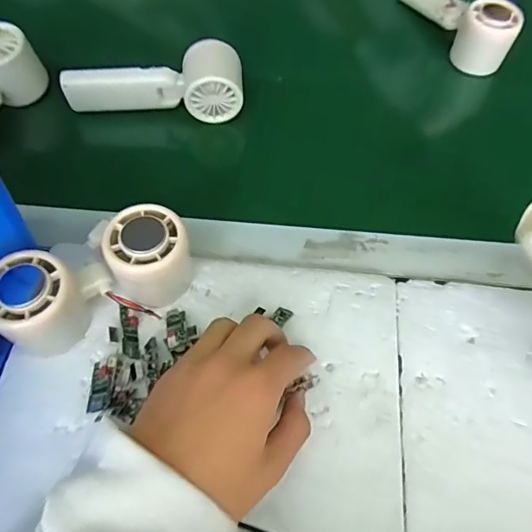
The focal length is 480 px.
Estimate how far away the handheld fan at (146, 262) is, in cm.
34.4
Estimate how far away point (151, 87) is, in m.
0.439
